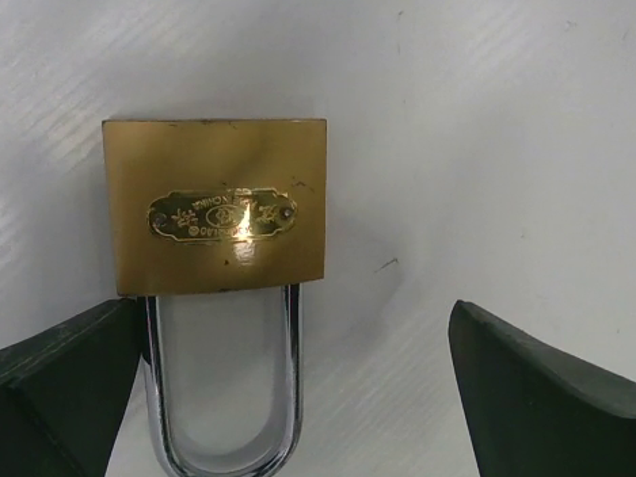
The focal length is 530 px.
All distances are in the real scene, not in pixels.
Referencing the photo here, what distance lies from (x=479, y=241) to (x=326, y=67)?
0.077m

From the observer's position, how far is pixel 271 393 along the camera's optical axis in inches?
6.70

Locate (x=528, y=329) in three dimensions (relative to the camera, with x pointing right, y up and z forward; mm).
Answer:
(77, -34, 194)

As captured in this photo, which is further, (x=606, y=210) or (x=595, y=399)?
(x=606, y=210)

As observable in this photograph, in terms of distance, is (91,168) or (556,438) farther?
(91,168)

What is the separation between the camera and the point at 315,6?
0.145m

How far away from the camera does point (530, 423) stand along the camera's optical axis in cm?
9.5

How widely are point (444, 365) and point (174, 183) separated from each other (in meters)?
0.114

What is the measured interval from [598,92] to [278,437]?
156 mm

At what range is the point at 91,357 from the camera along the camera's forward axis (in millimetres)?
118

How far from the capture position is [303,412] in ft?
0.569

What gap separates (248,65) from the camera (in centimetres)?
14.4

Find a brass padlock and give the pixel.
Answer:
(216, 205)

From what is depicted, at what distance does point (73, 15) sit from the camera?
12.9 cm

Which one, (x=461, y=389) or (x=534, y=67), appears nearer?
(x=461, y=389)

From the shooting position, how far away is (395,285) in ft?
0.568

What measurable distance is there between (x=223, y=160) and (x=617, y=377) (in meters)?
0.097

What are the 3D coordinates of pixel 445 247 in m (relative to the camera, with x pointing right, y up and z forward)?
(0.042, -0.003, 0.175)
